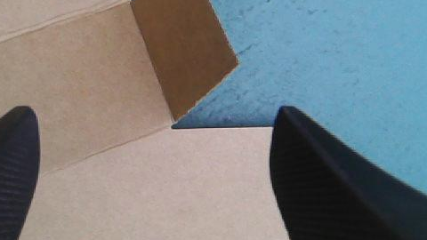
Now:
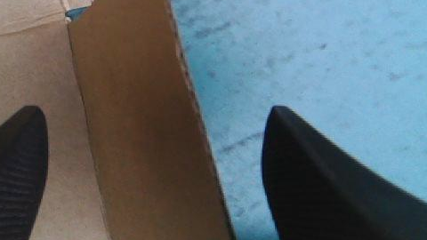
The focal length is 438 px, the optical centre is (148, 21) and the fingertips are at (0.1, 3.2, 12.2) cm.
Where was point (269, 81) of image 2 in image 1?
[242, 22]
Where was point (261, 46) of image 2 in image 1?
[235, 4]
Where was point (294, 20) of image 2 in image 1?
out of view
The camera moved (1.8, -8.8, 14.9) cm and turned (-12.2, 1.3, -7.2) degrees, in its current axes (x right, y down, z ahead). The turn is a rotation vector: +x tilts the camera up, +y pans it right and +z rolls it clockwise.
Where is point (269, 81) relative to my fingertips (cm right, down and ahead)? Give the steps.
Match in image 1: (242, 22)
Lens distortion: small
Corrected for the turn = (242, 22) rotated by (12.2, -1.3, 7.2) degrees = (238, -61)
Parallax in y = -61 - 81 = -142 px
Pixels from centre = -61 - 21 = -82 px
Depth = (focal length × move down - pixels from centre × move ahead) / parallax = (438 × (-8.8) - (-82) × 14.9) / (-142) = (-3854.4 - (-1221.8)) / (-142) = -2632.6 / (-142) = 18.5 cm
Right of the camera = (x - centre x) × depth / focal length = (269 - 148) × 18.5 / 438 = 5.1 cm
Down from the camera = (y - centre y) × depth / focal length = (81 - 21) × 18.5 / 438 = 2.5 cm
From the fingertips = (right, down, depth) - fingertips = (5.1, 2.5, 18.5) - (0.1, 3.2, 12.2) = (5.0, -0.7, 6.3) cm
Would the fingertips close on that exact spot? no
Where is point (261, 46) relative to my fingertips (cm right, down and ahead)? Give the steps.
Match in image 1: (235, 4)
Lens distortion: small
Corrected for the turn = (235, 4) rotated by (12.2, -1.3, 7.2) degrees = (235, -80)
Parallax in y = -80 - 46 = -126 px
Pixels from centre = -80 - 21 = -101 px
Depth = (focal length × move down - pixels from centre × move ahead) / parallax = (438 × (-8.8) - (-101) × 14.9) / (-126) = (-3854.4 - (-1504.9)) / (-126) = -2349.5 / (-126) = 18.6 cm
Right of the camera = (x - centre x) × depth / focal length = (261 - 148) × 18.6 / 438 = 4.8 cm
Down from the camera = (y - centre y) × depth / focal length = (46 - 21) × 18.6 / 438 = 1.1 cm
From the fingertips = (right, down, depth) - fingertips = (4.8, 1.1, 18.6) - (0.1, 3.2, 12.2) = (4.7, -2.1, 6.4) cm
Would the fingertips close on that exact spot? no
